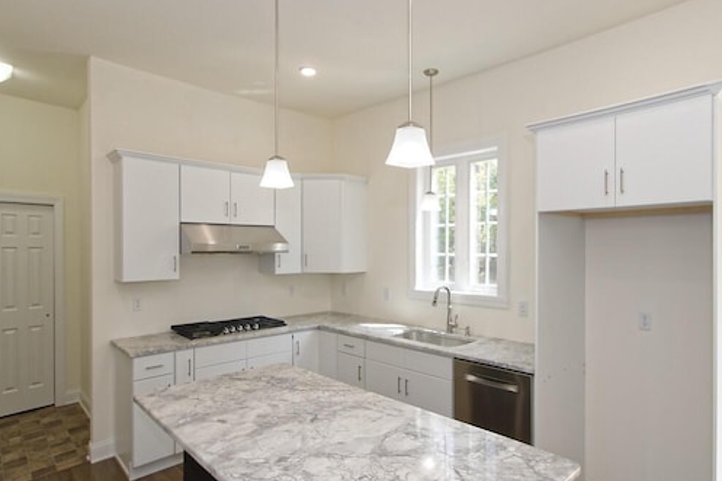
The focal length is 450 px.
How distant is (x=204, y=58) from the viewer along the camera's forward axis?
12.0 feet

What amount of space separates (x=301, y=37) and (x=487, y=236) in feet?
6.81

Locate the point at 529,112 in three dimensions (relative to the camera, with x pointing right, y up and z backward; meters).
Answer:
(1.28, 0.96, -3.32)

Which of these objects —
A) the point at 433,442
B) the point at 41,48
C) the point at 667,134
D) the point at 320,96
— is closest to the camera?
the point at 433,442

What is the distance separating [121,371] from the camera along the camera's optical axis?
3570mm

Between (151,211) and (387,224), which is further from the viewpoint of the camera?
(387,224)

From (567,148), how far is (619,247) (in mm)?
813

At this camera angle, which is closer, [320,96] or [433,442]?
[433,442]

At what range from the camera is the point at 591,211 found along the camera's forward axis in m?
2.60

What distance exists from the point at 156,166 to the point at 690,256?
3808mm

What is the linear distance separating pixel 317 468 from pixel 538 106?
2.91 m

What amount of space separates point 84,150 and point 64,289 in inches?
63.7

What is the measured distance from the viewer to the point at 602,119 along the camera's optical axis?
93.3 inches

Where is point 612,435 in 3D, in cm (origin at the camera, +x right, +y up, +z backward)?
(168, -130, -284)

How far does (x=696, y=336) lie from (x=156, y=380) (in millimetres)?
3614

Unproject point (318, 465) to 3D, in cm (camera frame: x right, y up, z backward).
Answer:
(-13, -73, -145)

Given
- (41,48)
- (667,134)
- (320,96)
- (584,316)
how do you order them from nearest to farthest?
(667,134) → (584,316) → (41,48) → (320,96)

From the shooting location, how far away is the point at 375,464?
1454 millimetres

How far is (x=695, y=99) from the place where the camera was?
201cm

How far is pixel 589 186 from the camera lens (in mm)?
2421

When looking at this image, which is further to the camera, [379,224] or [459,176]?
[379,224]

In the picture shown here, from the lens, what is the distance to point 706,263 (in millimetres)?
2438

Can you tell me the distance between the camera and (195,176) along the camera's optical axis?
3890mm
